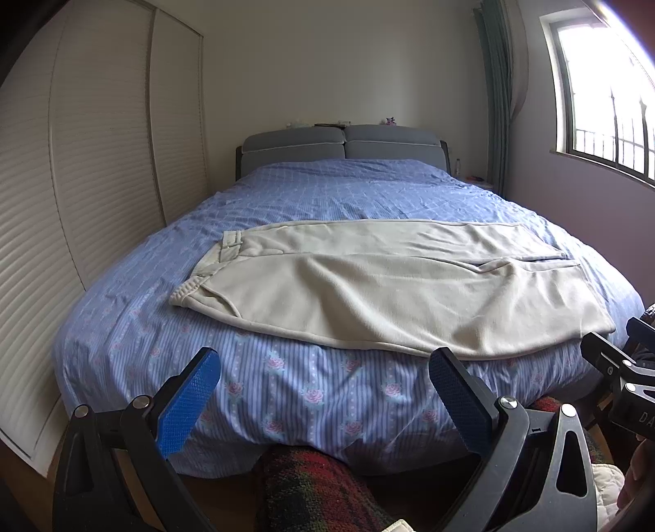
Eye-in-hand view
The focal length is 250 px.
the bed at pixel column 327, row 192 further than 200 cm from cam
No.
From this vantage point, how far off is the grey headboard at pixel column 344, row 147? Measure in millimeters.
Approx. 1963 mm.
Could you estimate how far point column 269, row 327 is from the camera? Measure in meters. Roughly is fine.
Approx. 0.37 m.
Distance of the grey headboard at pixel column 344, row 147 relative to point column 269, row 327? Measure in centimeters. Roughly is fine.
Approx. 201 cm.
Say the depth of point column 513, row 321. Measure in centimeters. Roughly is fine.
Approx. 35 cm.
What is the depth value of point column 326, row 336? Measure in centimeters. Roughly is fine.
Approx. 36 cm.
